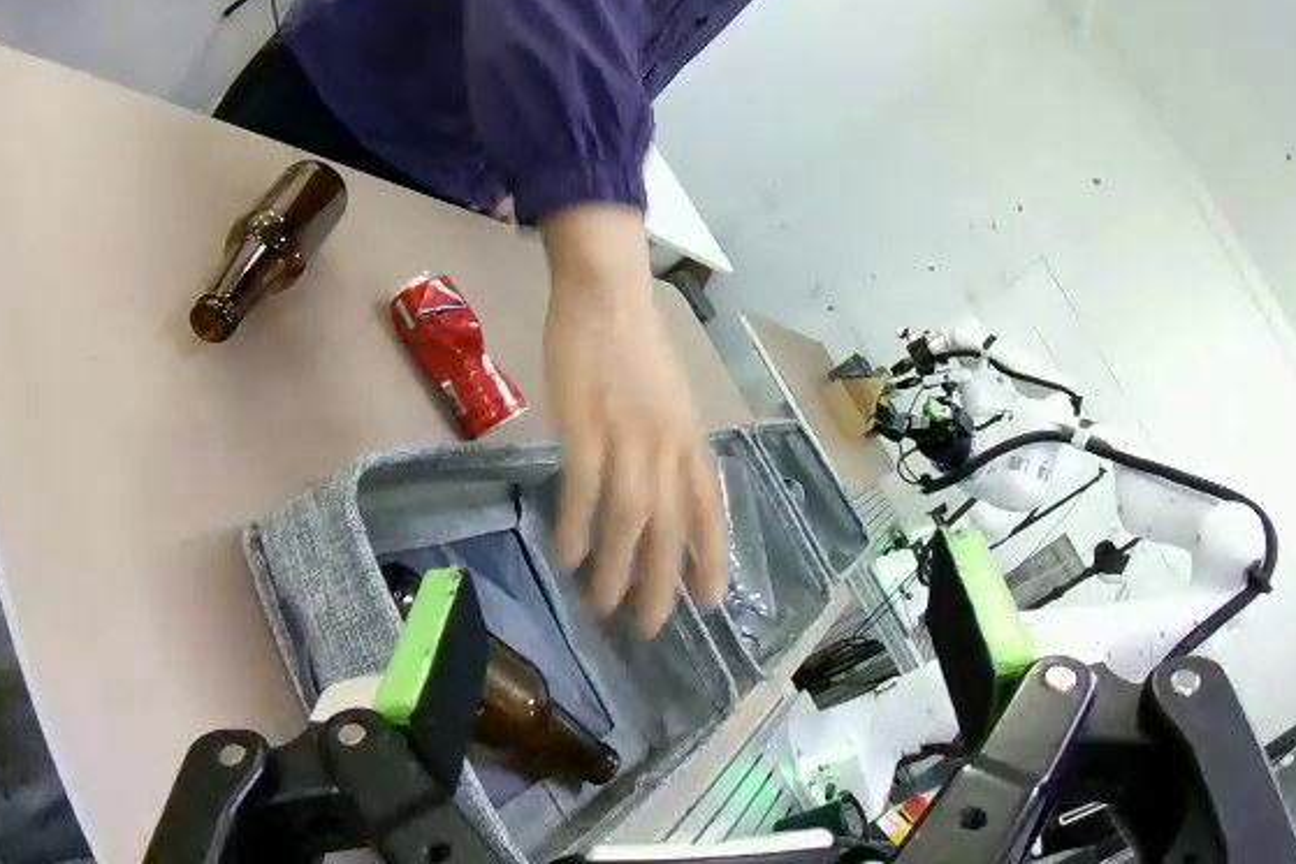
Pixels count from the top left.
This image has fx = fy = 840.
[INFO] the red can at (457, 355) maximum length: 12.7 cm
[INFO] the red can at (457, 355) real width: 5.2 cm
[INFO] camera-to-red can at (457, 355) distance: 60.9 cm
